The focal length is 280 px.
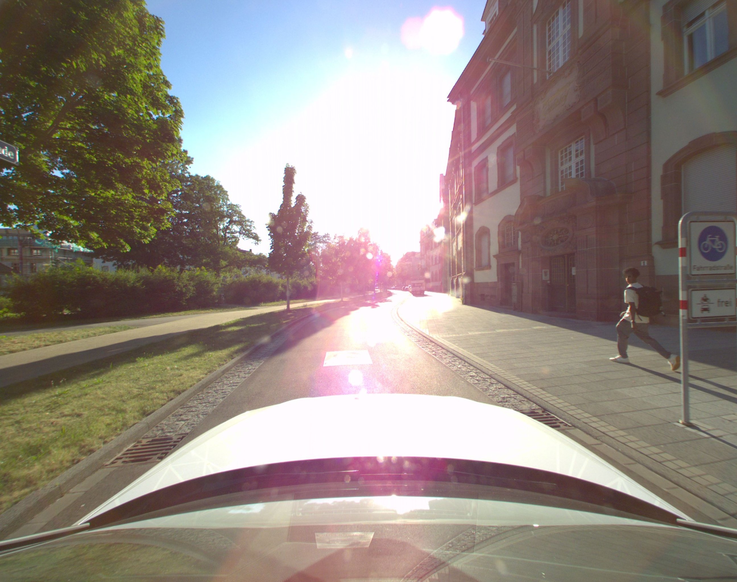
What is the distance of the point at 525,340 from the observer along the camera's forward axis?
715cm

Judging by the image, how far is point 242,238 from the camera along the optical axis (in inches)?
2295

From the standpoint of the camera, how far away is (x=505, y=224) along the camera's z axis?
15554mm

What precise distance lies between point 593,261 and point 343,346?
8.97 metres

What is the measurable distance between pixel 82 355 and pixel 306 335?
5.10 metres

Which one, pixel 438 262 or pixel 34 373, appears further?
pixel 438 262

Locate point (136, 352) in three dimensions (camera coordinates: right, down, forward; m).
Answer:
(-5.38, 1.41, 6.27)

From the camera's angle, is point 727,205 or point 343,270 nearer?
point 727,205

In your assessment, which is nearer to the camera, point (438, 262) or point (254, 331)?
point (254, 331)

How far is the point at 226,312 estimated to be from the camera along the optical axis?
1608 centimetres

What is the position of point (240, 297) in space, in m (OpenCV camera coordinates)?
(-11.00, 0.70, 22.73)

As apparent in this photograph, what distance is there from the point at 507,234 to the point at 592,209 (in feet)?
21.0

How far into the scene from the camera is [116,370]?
195 inches

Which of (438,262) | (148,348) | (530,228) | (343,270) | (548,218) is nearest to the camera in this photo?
(148,348)

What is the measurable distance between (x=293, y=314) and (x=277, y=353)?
8.77m

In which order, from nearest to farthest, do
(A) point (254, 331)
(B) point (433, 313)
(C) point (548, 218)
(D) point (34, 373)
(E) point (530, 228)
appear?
(D) point (34, 373)
(A) point (254, 331)
(C) point (548, 218)
(E) point (530, 228)
(B) point (433, 313)

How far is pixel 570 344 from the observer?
21.2ft

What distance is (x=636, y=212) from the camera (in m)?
8.67

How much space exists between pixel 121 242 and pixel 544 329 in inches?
511

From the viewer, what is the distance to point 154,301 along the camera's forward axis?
51.5 ft

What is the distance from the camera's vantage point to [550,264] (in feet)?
39.3

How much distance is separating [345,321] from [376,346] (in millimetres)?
5220

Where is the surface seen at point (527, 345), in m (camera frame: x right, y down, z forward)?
(3.68, 1.31, 6.57)
